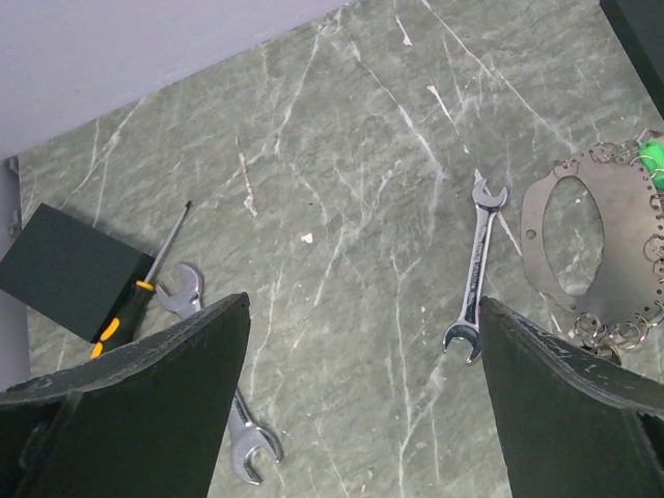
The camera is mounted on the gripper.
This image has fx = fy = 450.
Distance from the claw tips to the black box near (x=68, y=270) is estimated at 44.5 cm.
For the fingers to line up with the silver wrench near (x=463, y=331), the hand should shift 7.7 cm to the right.
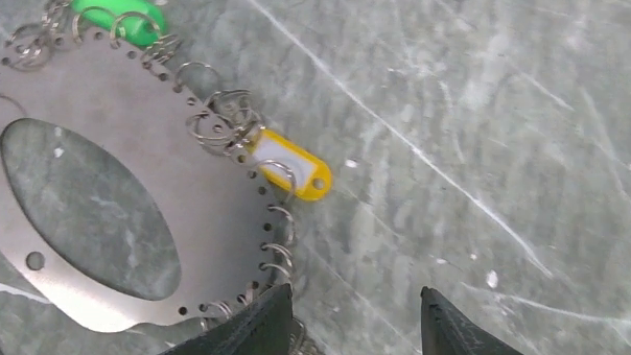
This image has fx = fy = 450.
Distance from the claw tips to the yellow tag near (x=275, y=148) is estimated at 11.0 cm.
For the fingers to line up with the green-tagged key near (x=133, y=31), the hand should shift 11.9 cm to the left.
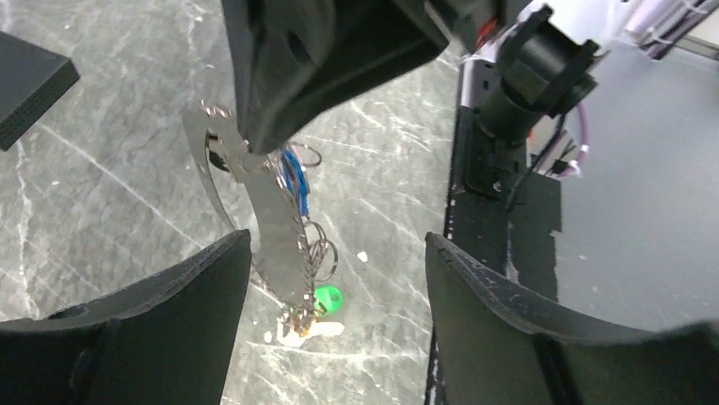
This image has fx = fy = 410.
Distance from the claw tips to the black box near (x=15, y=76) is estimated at 38.2 cm.
